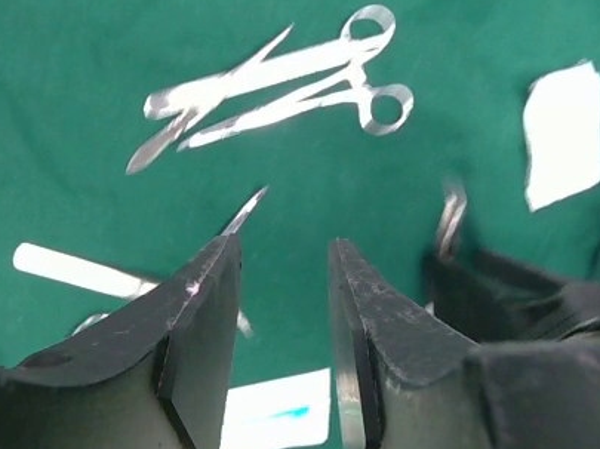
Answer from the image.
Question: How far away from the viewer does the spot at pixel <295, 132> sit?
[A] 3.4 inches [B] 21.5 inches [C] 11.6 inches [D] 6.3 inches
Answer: C

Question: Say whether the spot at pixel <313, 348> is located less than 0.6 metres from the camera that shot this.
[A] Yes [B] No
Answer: A

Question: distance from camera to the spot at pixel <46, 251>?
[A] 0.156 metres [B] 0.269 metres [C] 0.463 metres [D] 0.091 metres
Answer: B

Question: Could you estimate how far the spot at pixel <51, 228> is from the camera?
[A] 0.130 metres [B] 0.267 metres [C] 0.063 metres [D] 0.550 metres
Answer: B

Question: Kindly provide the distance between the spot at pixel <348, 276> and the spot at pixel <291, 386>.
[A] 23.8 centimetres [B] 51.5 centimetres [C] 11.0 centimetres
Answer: A

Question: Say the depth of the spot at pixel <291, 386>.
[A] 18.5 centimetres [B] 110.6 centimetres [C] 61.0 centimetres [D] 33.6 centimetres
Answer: D

